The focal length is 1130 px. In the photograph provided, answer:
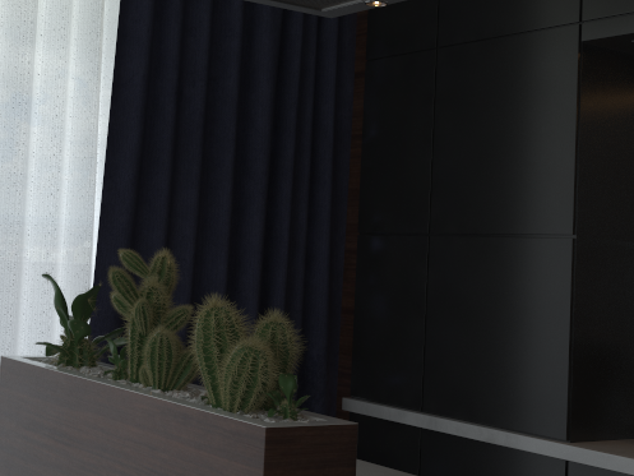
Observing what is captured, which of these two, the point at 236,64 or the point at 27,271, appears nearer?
the point at 27,271

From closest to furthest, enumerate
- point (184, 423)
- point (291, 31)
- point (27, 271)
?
point (184, 423), point (27, 271), point (291, 31)

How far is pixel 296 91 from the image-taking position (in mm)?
3781

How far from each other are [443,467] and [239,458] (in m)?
1.91

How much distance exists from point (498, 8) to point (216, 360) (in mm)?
1976

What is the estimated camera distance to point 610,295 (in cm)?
328

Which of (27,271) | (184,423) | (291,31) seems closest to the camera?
(184,423)

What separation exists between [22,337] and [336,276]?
3.78ft

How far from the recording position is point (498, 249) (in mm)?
3403

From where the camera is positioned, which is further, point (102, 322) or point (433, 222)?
point (433, 222)

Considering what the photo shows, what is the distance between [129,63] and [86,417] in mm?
1563

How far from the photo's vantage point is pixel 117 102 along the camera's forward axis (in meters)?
3.41

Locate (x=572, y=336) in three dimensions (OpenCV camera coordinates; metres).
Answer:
(0.70, 0.27, 3.19)

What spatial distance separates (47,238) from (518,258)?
1388mm

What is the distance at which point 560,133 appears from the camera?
127 inches

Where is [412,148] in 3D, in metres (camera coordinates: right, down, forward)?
(0.31, -0.29, 3.72)

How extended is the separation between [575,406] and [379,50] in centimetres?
139

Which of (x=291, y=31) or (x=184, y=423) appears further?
(x=291, y=31)

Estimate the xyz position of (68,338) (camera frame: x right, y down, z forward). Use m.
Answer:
(-0.53, 0.21, 2.37)

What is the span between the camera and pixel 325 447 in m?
1.75

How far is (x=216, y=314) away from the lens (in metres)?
1.86

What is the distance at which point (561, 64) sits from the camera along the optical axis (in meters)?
3.24

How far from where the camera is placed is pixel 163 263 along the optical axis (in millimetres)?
2200
